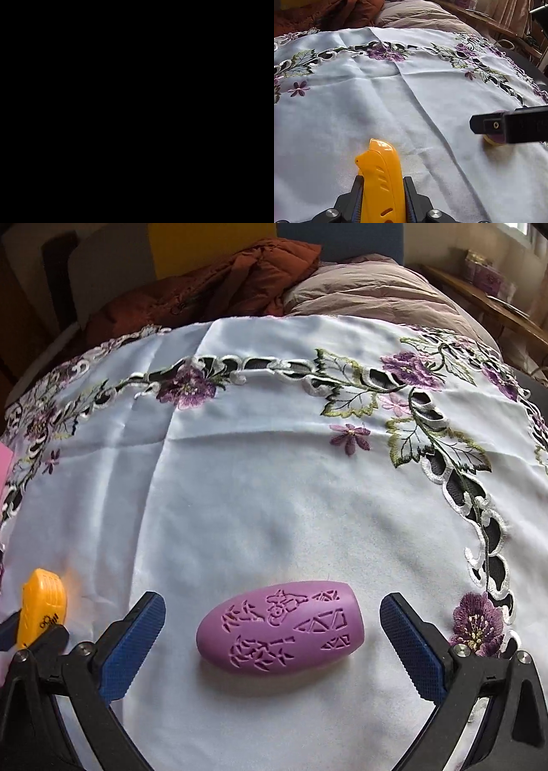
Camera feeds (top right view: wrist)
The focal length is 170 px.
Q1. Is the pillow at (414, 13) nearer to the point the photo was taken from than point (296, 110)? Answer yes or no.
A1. No

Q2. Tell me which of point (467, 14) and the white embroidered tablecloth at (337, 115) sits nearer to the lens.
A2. The white embroidered tablecloth at (337, 115)

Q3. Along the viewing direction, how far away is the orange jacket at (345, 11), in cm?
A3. 47.8 centimeters

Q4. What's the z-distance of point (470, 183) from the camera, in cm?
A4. 13.6 centimeters

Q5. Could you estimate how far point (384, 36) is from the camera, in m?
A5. 0.313 meters

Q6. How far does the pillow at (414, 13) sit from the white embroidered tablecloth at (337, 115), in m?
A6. 0.529 meters

